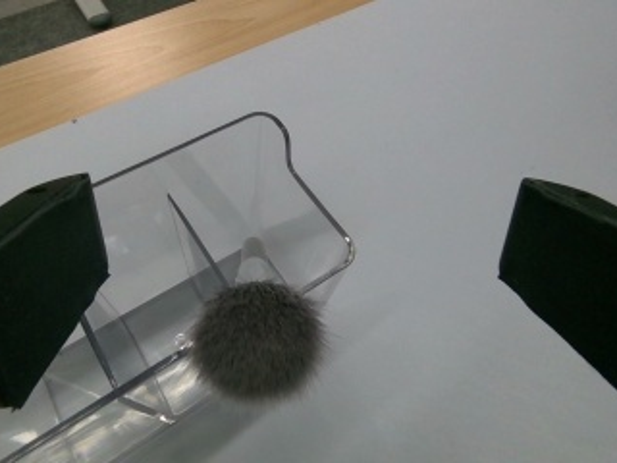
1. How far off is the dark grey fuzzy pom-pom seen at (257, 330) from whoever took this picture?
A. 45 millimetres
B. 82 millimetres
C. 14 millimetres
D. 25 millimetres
B
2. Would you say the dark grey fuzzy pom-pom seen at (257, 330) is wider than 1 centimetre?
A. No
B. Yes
B
